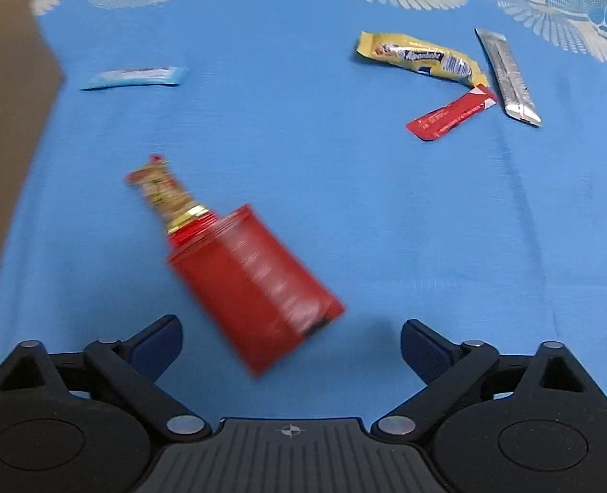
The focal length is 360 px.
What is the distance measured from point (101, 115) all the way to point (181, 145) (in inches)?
3.64

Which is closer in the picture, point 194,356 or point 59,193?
point 194,356

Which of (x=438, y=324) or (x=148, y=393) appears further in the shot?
(x=438, y=324)

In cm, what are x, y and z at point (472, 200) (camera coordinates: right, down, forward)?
(11.3, -3.0, 22.1)

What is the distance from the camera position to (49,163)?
0.225 m

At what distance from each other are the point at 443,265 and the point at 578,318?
109 millimetres

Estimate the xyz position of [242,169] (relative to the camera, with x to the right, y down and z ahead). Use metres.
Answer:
(-0.039, -0.049, 0.224)

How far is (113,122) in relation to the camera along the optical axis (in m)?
0.244

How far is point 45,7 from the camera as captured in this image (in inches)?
14.11

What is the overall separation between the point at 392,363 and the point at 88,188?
222mm

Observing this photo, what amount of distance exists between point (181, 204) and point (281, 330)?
94mm

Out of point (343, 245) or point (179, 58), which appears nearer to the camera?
point (343, 245)

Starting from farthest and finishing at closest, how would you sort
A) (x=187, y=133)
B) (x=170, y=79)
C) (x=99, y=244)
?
(x=170, y=79), (x=187, y=133), (x=99, y=244)

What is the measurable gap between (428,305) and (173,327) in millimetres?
133

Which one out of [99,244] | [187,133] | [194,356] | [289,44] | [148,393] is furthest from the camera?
[289,44]

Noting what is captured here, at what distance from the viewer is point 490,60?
0.301 meters

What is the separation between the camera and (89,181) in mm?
218

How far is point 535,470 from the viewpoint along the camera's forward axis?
0.040 metres

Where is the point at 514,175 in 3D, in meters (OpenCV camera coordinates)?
(0.159, -0.052, 0.232)

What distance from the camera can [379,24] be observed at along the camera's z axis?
1.032 feet

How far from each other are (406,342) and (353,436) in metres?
0.081

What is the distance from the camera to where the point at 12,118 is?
194 millimetres

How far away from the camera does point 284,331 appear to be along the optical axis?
171 millimetres
